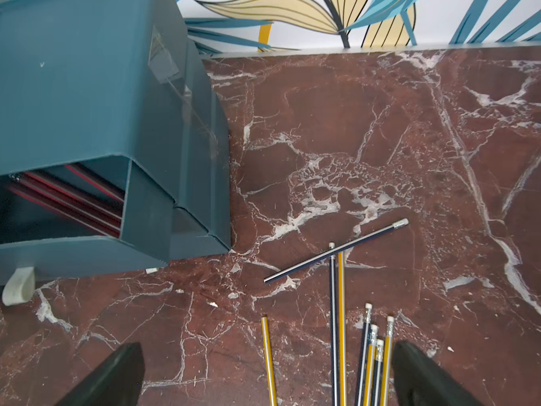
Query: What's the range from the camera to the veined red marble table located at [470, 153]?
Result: 36.2 cm
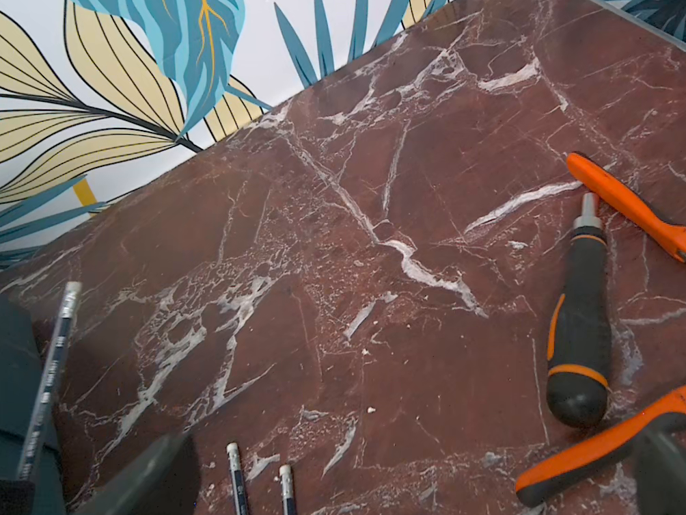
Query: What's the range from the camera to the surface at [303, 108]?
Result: 57.5 cm
